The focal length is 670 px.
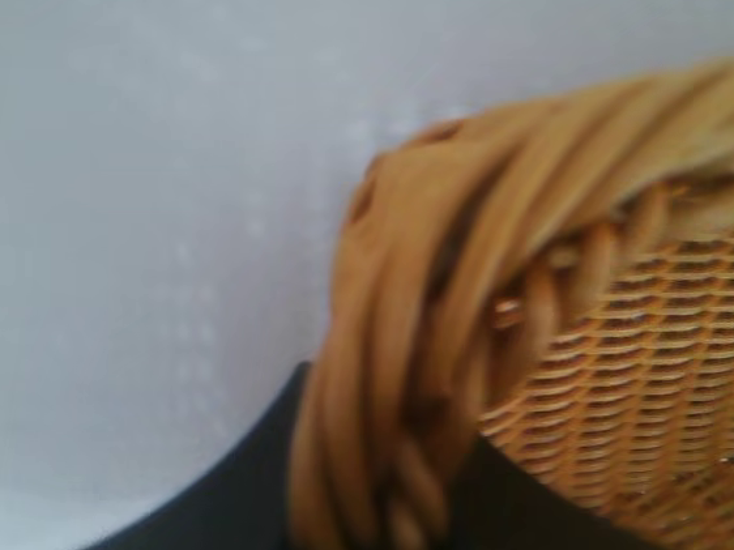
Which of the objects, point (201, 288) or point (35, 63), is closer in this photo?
point (35, 63)

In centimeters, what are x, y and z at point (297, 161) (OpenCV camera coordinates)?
(-1.7, -2.8, 16.5)

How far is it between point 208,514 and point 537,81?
142 mm

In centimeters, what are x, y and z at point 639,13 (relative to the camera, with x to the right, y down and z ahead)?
(7.0, -6.7, 17.3)

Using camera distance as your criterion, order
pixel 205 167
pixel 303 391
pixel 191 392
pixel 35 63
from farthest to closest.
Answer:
pixel 191 392
pixel 205 167
pixel 35 63
pixel 303 391

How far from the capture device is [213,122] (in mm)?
154

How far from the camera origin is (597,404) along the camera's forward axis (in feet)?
0.596

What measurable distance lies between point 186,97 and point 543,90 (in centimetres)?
9.1

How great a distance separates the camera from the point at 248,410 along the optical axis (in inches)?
7.62

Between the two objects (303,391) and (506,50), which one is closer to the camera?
(303,391)

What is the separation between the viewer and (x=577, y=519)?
6.9 cm

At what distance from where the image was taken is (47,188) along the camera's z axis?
14.9cm

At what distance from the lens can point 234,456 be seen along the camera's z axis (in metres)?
0.086

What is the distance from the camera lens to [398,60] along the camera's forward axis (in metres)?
0.161

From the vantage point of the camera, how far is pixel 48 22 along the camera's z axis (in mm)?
136

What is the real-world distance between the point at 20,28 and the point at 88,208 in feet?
0.129

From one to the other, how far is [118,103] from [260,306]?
6.2 cm

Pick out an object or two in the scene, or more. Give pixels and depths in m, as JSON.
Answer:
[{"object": "basket", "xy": [619, 365], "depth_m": 0.178}]
